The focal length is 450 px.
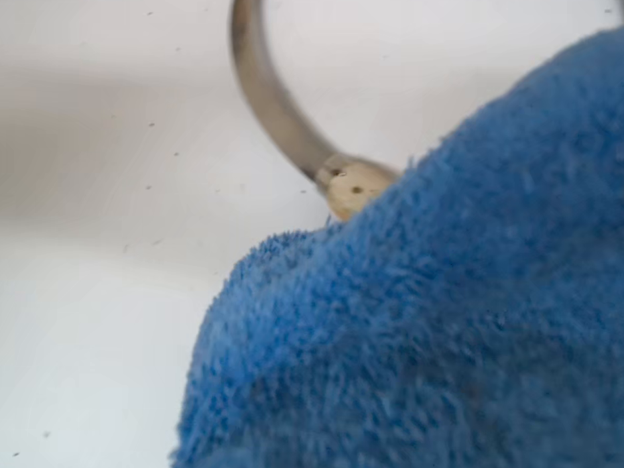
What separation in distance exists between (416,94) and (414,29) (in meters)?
0.033

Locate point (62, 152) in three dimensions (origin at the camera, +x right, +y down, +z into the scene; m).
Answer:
(-0.146, -0.045, 0.253)

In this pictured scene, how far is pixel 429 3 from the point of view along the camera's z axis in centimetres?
20.7

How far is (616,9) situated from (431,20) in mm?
68

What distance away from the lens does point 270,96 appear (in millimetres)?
217

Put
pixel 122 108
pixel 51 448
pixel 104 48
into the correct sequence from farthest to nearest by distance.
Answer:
pixel 104 48, pixel 122 108, pixel 51 448

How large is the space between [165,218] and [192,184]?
2.0 centimetres

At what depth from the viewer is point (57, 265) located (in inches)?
8.84

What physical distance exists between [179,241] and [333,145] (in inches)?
3.21

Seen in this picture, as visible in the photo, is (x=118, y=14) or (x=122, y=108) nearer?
(x=122, y=108)

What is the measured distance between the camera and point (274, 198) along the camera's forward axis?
0.197 m

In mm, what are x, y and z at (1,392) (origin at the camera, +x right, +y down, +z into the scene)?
(-151, 71, 209)

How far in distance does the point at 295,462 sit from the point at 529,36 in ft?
0.589

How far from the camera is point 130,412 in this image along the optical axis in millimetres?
185

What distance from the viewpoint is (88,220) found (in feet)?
0.749

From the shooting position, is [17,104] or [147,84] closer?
[147,84]

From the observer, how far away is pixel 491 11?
0.195 meters

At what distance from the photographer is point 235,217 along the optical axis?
0.200 meters

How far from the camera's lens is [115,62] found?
26.5 centimetres

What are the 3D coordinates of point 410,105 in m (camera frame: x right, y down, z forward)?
(0.041, -0.051, 0.192)

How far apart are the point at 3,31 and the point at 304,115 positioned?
0.273 m

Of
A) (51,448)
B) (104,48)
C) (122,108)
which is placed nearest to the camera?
(51,448)

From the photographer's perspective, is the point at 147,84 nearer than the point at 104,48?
Yes
